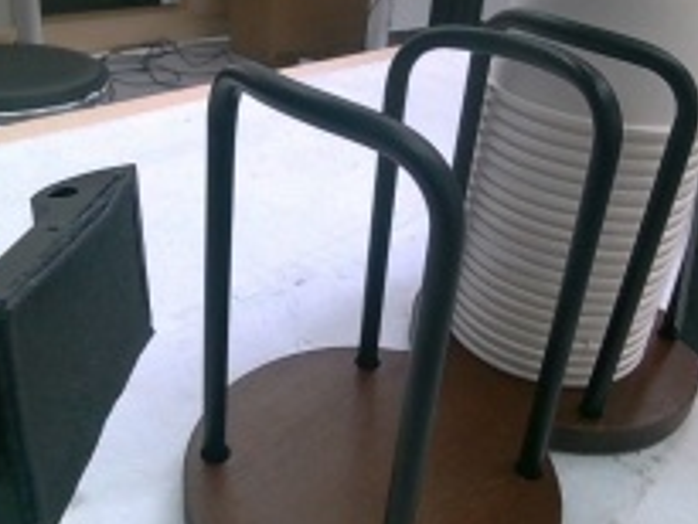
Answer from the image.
Where along the depth axis is the spot at <66, 22>, counting from the camera (cm)? Leave out the unit.
255.6
Would you say the holder seen at <393, 512> lies more than 10 centimeters from where the camera is? (Use "missing" if it's out of view.)
Yes.
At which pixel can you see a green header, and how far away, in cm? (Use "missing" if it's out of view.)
missing
Guess how far the spot at <280, 423> is from the lens. Give it in cm. Leave out the unit.
22.9
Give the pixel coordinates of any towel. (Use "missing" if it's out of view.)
missing
